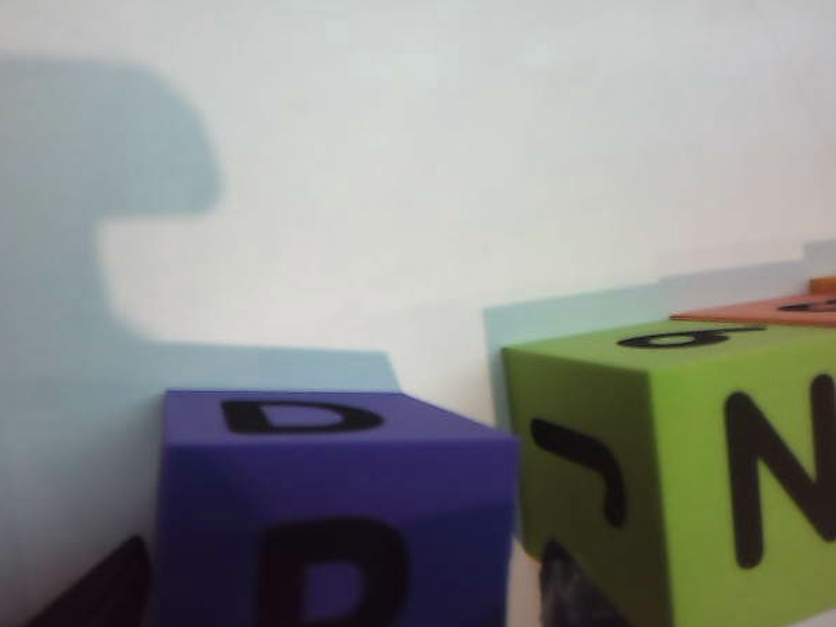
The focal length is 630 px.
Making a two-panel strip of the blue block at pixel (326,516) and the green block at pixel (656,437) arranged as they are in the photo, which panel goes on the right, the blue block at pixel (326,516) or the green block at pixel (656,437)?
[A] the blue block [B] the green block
[B]
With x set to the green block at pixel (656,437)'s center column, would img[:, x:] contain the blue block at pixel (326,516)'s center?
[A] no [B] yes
[A]
